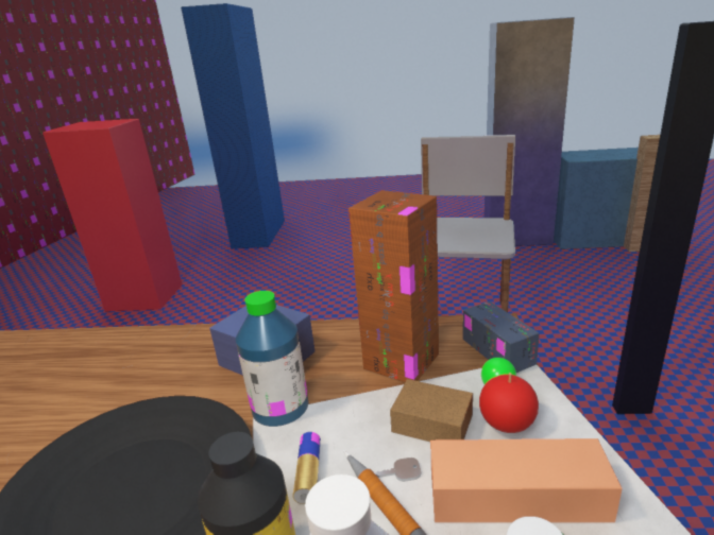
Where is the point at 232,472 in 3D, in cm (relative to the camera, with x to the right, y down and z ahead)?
(-8.3, 13.8, 33.3)

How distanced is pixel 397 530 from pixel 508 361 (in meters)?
0.231

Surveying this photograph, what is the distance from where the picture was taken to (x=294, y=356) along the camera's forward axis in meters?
0.525

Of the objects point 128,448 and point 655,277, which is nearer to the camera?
point 128,448

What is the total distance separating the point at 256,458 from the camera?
1.161 ft

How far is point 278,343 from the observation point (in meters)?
0.506

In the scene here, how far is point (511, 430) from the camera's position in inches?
18.97

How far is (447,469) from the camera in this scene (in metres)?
0.416

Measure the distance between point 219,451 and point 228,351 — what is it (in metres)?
0.299

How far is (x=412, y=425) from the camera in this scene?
1.641 ft

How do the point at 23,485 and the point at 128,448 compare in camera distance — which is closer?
the point at 23,485

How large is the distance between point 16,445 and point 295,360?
0.327 m

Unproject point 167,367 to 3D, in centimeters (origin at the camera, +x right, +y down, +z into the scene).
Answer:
(-25.3, 13.5, 66.7)

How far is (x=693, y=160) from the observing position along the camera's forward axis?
1.327 m

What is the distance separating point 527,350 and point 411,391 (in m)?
0.158

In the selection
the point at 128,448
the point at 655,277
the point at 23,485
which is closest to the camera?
the point at 23,485

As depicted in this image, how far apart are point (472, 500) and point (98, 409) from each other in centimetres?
45.2

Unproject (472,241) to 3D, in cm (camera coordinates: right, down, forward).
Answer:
(49.7, -11.0, 208.8)

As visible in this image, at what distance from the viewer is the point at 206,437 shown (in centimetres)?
52.8

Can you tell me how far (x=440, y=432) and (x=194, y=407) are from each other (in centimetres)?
27.6

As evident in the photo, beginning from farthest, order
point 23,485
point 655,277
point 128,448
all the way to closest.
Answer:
1. point 655,277
2. point 128,448
3. point 23,485

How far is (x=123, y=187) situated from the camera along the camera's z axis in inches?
96.67
